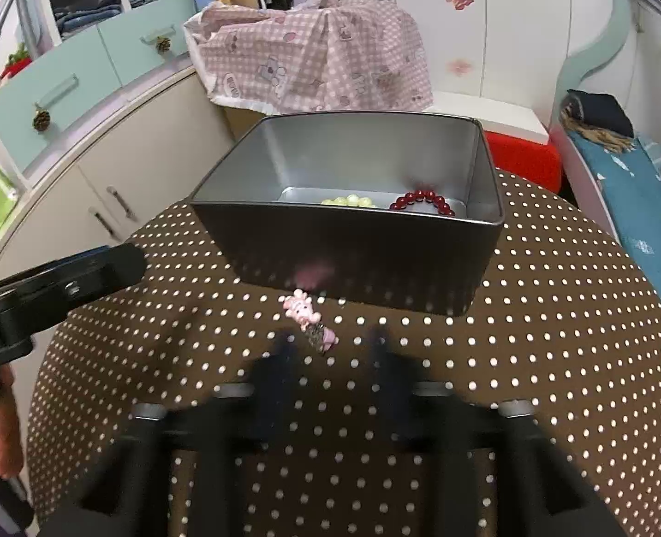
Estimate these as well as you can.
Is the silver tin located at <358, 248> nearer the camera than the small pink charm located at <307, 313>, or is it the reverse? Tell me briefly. The silver tin is nearer the lens.
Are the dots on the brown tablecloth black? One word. White
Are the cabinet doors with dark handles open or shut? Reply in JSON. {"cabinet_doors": "shut"}
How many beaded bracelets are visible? Two bracelets.
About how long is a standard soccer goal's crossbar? A standard soccer goal is about 7.32 metres wide between the posts.
